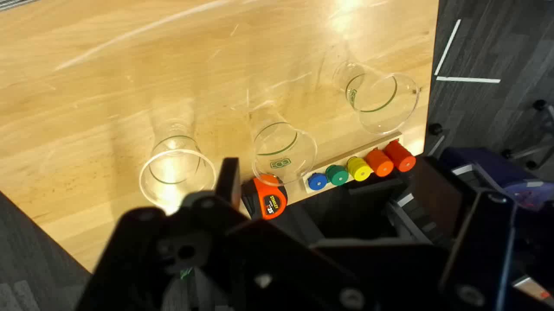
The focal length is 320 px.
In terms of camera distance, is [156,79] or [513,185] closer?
[156,79]

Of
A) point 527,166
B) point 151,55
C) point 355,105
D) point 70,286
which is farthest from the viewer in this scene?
point 527,166

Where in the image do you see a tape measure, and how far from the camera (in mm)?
(269,200), 615 mm

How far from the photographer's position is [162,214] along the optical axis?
10.7cm

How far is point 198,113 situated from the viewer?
1.665 ft

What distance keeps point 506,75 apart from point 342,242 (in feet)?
7.182

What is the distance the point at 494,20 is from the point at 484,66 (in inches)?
9.41

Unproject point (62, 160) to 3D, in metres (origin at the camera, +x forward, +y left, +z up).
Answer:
(0.496, 0.336, -0.006)

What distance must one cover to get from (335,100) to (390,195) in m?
1.495

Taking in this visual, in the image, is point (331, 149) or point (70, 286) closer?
point (331, 149)

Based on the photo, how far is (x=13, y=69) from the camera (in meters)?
0.414

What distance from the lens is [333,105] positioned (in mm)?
563

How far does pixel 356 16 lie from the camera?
1.614 feet

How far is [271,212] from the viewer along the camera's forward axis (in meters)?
0.618

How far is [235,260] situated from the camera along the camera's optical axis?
0.095 metres

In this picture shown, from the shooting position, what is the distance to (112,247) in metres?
0.090

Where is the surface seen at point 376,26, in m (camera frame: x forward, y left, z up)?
(0.509, -0.158, 0.210)

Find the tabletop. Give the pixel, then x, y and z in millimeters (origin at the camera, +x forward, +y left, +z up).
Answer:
(130, 93), at (467, 216, 93)

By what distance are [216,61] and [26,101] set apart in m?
0.265
